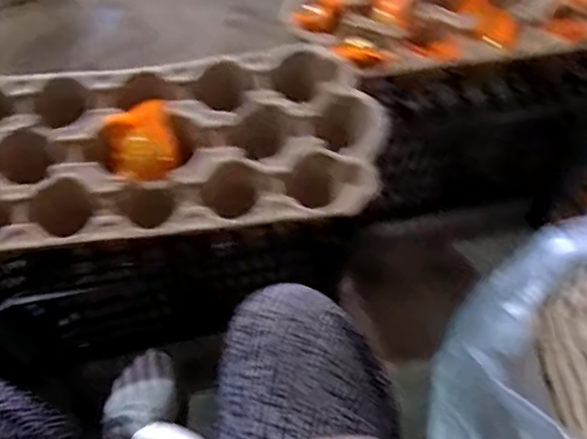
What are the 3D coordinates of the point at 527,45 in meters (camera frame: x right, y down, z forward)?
(0.297, -0.221, 0.763)

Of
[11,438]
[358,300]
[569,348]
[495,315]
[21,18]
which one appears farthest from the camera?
[21,18]

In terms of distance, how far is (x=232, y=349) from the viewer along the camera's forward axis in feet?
1.44

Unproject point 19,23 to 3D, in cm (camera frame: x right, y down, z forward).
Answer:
(-58.9, -42.1, 123.5)

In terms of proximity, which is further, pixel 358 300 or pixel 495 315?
pixel 358 300

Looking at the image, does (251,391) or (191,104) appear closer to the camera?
(251,391)

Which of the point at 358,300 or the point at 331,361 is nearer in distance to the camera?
the point at 331,361

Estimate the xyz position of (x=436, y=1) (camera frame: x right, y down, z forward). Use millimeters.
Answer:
(188, -288, 786)

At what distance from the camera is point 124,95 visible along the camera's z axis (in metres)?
0.67

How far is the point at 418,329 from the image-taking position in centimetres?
87.8

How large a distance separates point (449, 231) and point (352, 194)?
40.7 cm

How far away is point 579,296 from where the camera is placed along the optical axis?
0.57 metres

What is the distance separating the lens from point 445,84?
0.82m

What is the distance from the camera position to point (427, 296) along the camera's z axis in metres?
0.87

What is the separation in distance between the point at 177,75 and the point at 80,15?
0.74m

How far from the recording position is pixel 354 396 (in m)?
0.43

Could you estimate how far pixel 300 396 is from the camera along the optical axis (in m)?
0.41

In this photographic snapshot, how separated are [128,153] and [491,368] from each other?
45.4 cm

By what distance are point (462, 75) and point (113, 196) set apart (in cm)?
49.8

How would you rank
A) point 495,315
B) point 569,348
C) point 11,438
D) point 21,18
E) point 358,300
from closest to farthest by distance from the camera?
point 11,438 → point 569,348 → point 495,315 → point 358,300 → point 21,18

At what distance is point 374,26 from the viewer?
0.77m

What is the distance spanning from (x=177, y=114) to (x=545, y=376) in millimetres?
470

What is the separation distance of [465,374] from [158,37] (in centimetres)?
96.4
